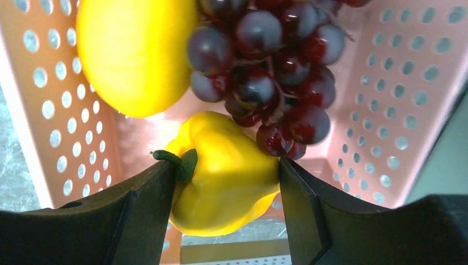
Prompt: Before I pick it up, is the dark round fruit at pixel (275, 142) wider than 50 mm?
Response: nope

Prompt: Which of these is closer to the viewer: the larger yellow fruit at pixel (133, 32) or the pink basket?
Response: the larger yellow fruit

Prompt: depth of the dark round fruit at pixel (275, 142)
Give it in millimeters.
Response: 125 mm

